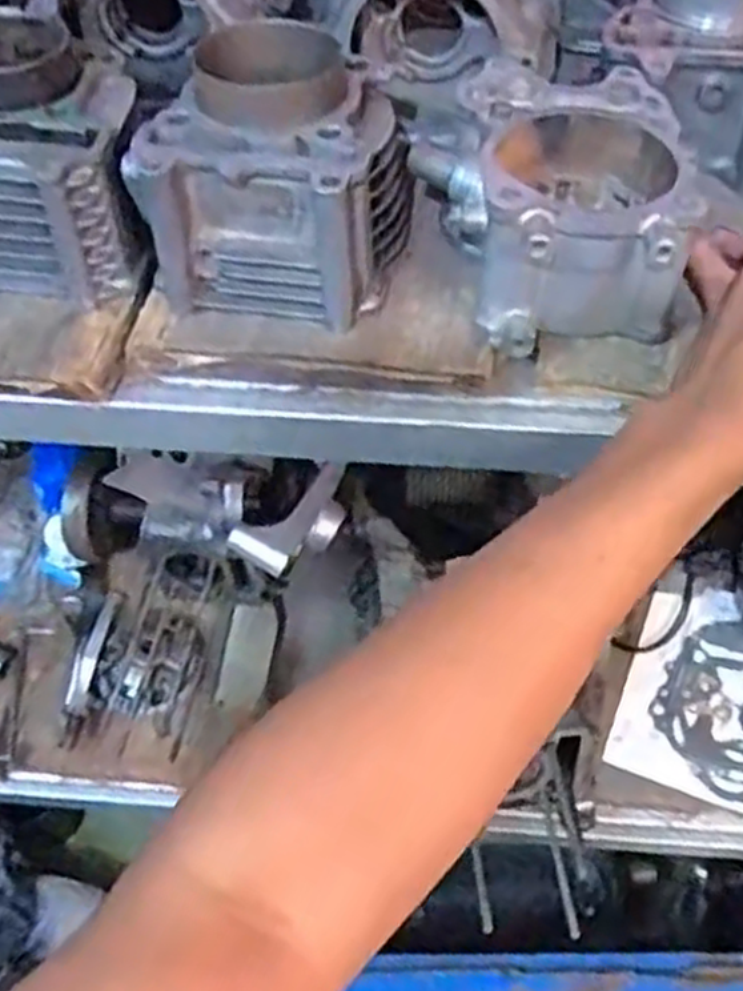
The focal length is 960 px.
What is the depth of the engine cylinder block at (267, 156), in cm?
44.1
